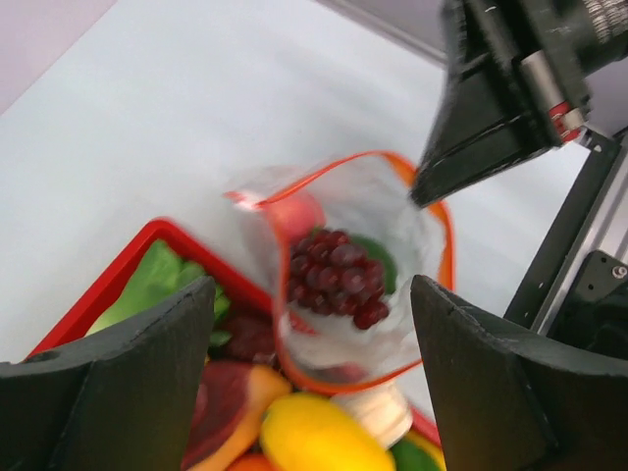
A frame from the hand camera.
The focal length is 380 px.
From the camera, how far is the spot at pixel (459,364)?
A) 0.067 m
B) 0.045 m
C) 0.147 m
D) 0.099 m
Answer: D) 0.099 m
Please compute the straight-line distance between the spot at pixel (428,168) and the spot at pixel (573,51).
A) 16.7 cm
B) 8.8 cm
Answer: B) 8.8 cm
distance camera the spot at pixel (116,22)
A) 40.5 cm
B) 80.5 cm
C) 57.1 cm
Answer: C) 57.1 cm
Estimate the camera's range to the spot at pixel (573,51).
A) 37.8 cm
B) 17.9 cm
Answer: B) 17.9 cm
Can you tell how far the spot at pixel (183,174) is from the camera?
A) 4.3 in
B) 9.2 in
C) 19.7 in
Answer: C) 19.7 in
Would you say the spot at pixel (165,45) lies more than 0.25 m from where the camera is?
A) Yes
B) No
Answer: A) Yes
